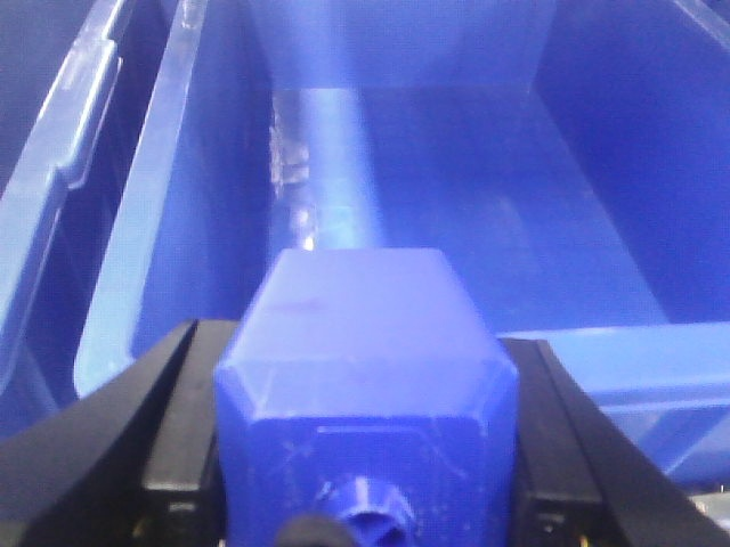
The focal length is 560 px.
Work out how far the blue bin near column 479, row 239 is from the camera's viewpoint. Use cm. Approx. 46.1 centimetres
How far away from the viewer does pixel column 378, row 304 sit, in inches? Approx. 3.5 inches
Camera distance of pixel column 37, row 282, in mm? Approx. 225 millimetres
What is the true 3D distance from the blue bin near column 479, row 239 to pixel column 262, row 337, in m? Approx. 0.399 metres
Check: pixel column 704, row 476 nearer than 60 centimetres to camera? Yes
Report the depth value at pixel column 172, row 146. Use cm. Approx. 26.2 centimetres
